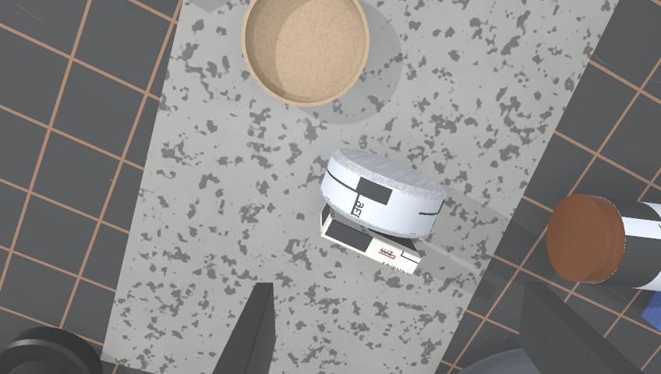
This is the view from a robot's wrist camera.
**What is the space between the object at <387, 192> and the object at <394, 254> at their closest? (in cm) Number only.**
1.2

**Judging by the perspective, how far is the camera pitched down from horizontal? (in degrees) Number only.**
73

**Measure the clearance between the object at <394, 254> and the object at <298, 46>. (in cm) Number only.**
7.7

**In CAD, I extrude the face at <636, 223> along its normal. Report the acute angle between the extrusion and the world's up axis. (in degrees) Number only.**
46

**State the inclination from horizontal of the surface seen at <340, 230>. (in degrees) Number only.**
0

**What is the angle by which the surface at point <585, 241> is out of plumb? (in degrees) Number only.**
0

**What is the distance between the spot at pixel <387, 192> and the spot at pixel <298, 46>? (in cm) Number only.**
13.2

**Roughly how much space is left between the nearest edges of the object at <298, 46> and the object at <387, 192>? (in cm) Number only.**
3.5

